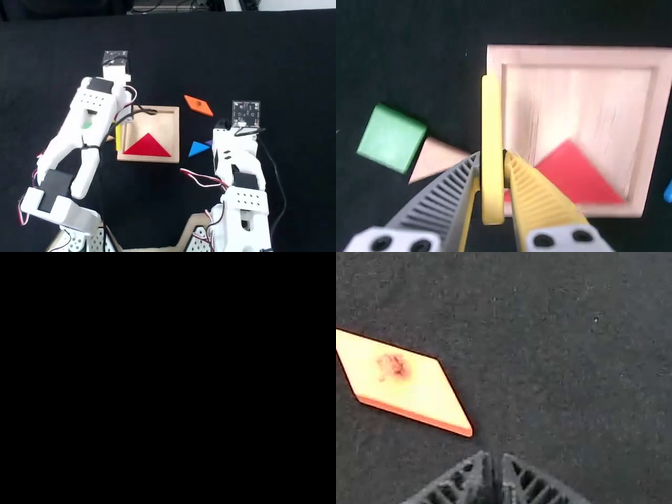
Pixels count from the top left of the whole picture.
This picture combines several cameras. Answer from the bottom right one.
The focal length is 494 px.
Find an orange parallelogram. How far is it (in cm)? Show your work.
Position in the image: (401, 381)
Edges: (391, 411), (410, 351)
Size in the image = √((410 − 391)² + (411 − 351)²) = 63 px
Physical size ≈ 2.6 cm
Depth = focal length × physical size / size in the image = 494 × 2.6 / 63 = 20.4 cm
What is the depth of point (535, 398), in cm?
20.8
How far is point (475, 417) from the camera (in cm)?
20.2
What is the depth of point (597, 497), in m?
0.189
